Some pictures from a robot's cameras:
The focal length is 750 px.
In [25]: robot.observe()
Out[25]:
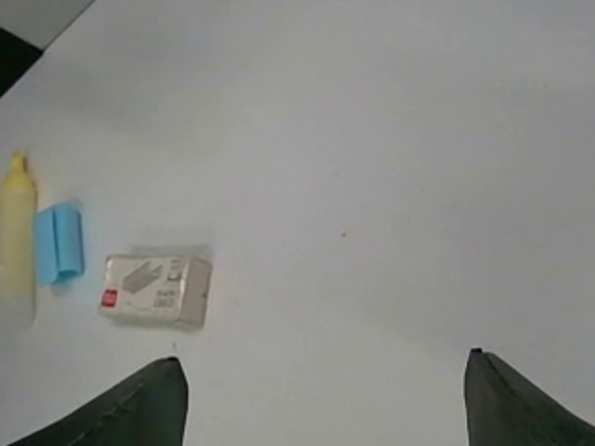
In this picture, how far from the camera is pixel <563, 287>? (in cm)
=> around 26.1 cm
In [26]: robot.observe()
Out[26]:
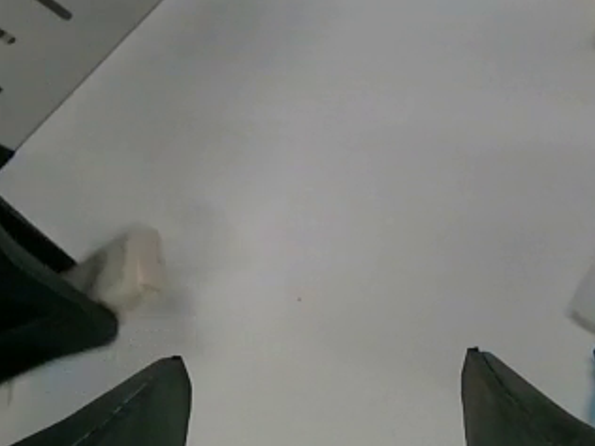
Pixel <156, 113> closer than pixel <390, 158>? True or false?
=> false
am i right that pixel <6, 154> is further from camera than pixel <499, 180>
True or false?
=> true
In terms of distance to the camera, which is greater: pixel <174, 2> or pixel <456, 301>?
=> pixel <174, 2>
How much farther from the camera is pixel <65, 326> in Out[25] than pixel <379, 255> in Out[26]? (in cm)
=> 6.5 cm
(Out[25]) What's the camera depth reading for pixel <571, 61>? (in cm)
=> around 28.2 cm
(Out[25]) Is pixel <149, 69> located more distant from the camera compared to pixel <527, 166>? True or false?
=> true
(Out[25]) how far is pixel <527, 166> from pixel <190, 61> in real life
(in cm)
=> around 19.0 cm
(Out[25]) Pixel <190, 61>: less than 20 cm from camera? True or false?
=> false
